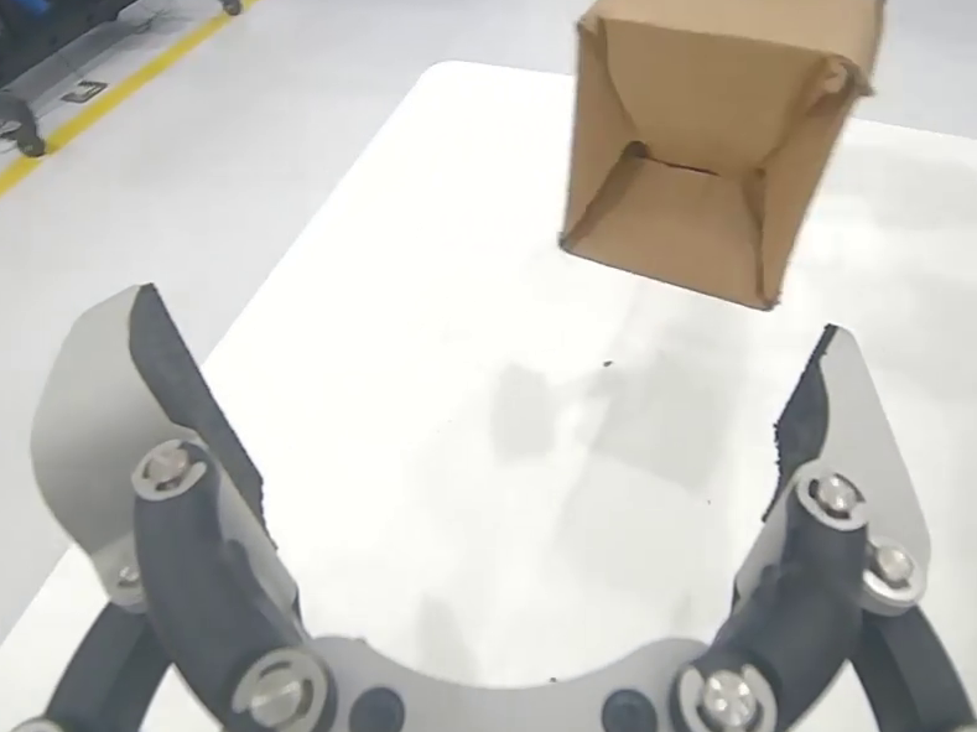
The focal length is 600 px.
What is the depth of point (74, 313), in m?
1.25
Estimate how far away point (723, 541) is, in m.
0.31
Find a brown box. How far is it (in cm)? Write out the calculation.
Location: (713, 102)
Edge pixels: (577, 80), (829, 152)
Span in the image = √((829 − 577)² + (152 − 80)²) = 262 px
True span ≈ 7.3 cm
Distance from the camera = focal length × true span ÷ span in the image = 600 × 7.3 ÷ 262 = 16.7 cm
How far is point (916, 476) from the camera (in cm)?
33.3
